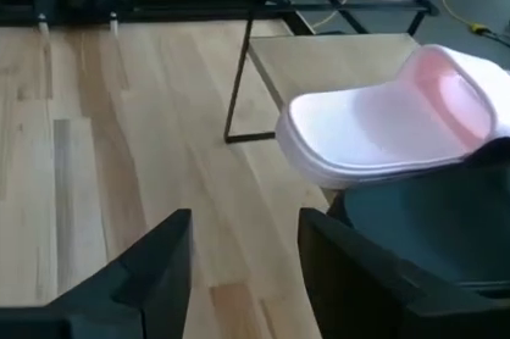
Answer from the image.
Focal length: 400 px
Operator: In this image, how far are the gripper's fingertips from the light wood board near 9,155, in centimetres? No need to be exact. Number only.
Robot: 41
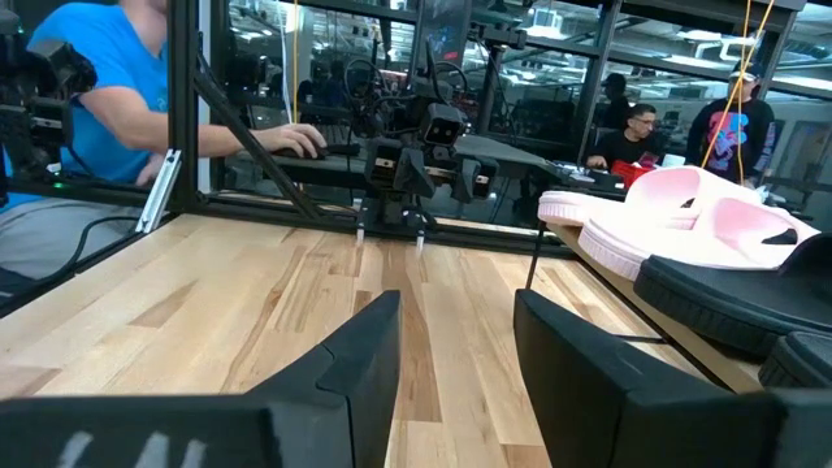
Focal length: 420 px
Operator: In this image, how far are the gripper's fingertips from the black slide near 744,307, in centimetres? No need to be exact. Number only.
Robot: 19
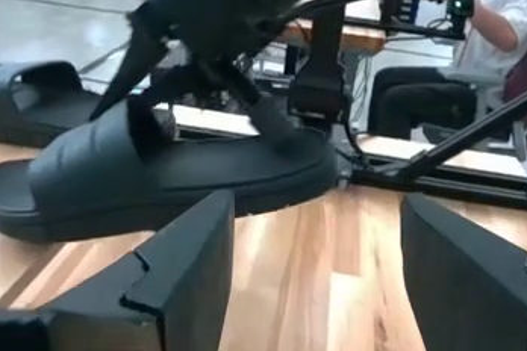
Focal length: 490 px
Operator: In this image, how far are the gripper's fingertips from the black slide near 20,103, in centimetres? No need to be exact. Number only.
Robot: 41
